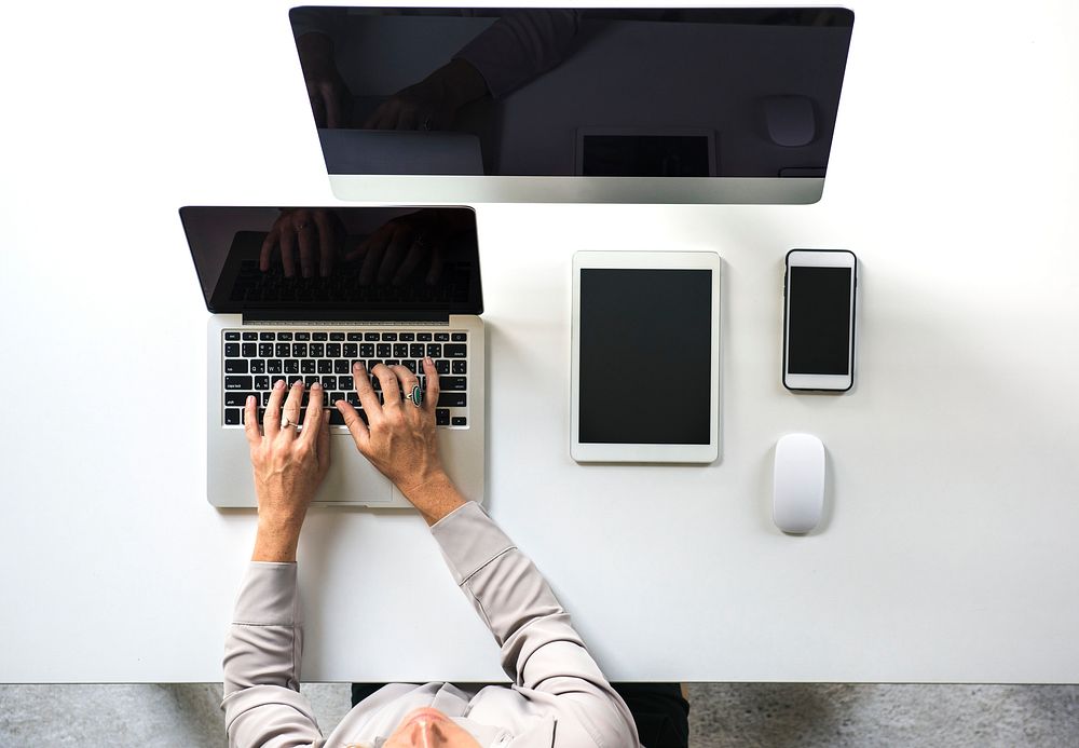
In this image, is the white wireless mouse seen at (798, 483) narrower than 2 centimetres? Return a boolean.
False

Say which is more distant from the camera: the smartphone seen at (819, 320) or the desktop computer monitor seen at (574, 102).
The smartphone.

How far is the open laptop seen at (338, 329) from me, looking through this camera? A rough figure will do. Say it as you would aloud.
One hundred two centimetres.

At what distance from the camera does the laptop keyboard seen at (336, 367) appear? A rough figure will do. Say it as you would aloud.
One hundred three centimetres.

